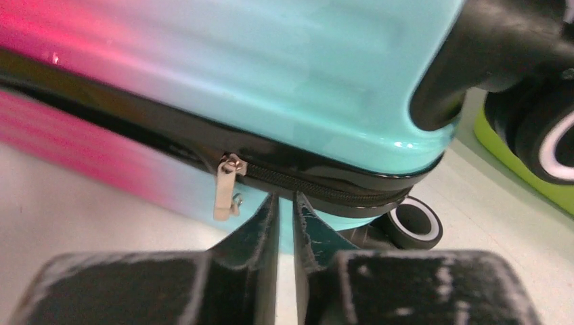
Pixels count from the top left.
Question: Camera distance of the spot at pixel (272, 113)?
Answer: approx. 13.8 centimetres

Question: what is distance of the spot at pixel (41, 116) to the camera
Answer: approx. 20.2 centimetres

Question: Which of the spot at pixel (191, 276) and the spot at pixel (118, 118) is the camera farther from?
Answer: the spot at pixel (118, 118)

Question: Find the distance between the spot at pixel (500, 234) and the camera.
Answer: approx. 32.6 centimetres

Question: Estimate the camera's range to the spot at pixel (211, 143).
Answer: approx. 15.6 centimetres

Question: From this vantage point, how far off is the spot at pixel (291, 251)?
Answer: approx. 7.5 centimetres

